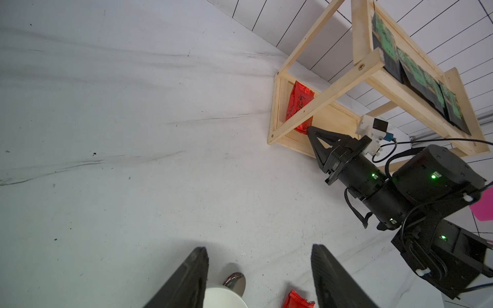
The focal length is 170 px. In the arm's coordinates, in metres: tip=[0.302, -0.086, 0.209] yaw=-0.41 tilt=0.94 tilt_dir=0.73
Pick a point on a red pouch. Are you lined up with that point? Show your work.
Red pouch: pixel (302, 94)
Going straight down, the gripper lands at: (190, 234)
Gap right in the picture ≈ 0.208 m
Gap up in the picture ≈ 0.276 m
Picture right, in the arm's axes = (cos(yaw), sin(yaw)) = (cos(-0.41), sin(-0.41)) = (0.917, -0.399)
Picture up, in the arm's axes = (-sin(yaw), cos(yaw)) = (0.399, 0.917)
Move = gap right × picture right + gap up × picture up = 0.208 × (0.917, -0.399) + 0.276 × (0.399, 0.917) = (0.301, 0.170) m
Target = tip + move = (0.302, -0.086) + (0.301, 0.170) = (0.603, 0.084) m
Distance to move = √(0.301² + 0.170²) = 0.346 m
Lined up (within 0.02 m)? 0.346 ≥ 0.02, so no
